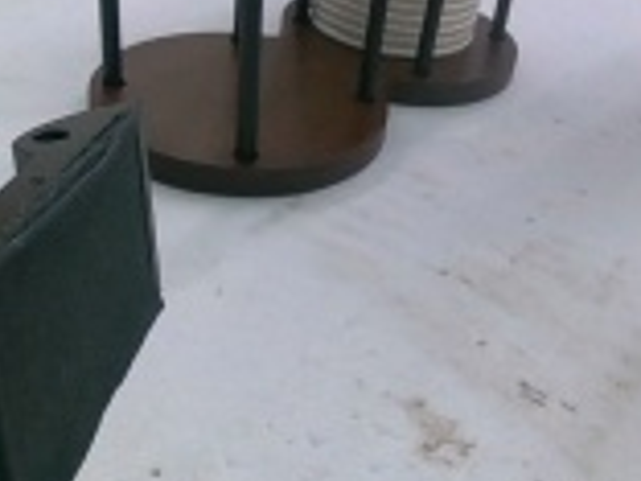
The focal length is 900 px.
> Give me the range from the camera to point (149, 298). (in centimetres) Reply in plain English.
Approximately 10.3cm.
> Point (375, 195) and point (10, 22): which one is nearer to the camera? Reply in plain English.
Going with point (375, 195).
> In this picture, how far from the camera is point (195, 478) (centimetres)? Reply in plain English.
About 20.4cm.
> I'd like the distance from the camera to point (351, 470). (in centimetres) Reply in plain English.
20.9cm from the camera.
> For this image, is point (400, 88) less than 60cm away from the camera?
Yes
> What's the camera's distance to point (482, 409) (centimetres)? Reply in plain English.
22.8cm, roughly.
